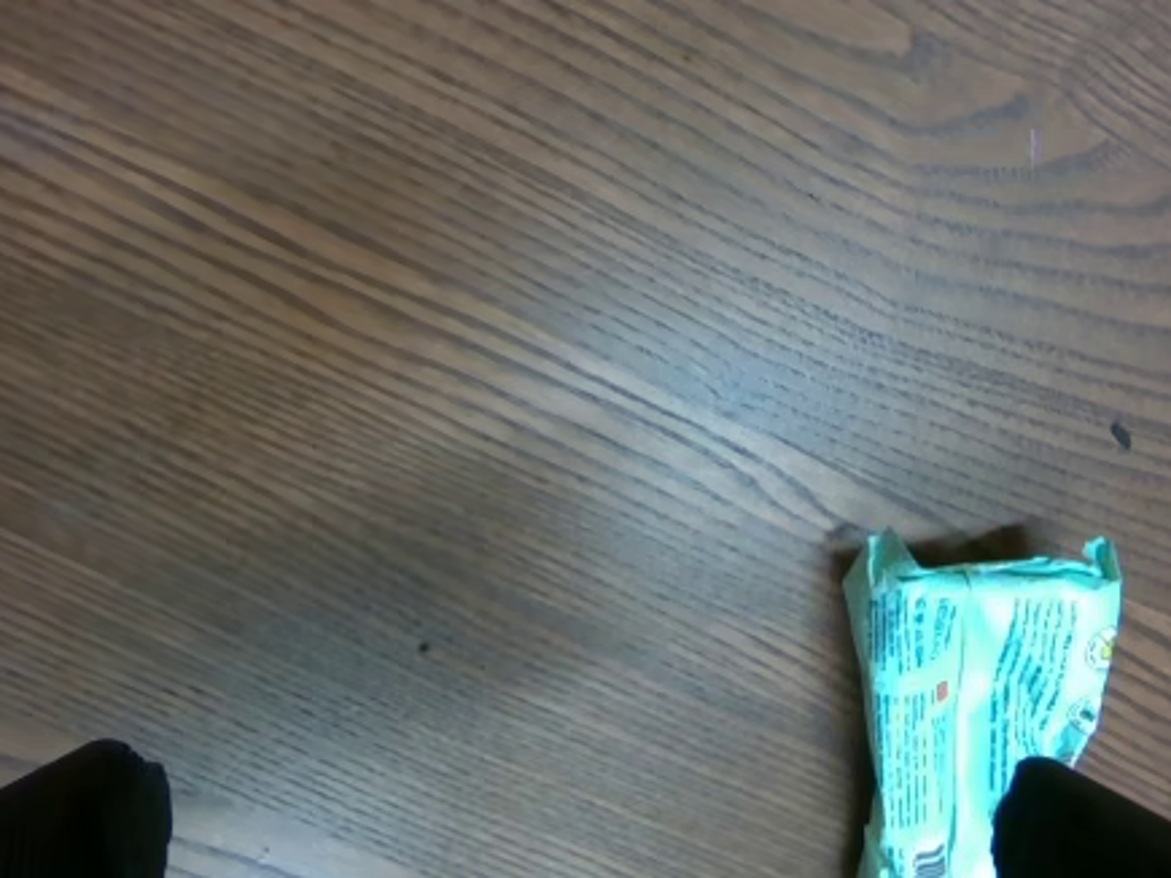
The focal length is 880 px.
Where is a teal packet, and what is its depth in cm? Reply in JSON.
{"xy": [986, 636], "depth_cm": 23.8}
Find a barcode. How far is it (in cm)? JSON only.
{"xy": [932, 860], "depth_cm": 25.1}
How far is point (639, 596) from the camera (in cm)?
25.8
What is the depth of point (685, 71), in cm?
24.2
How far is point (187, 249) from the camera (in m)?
0.236
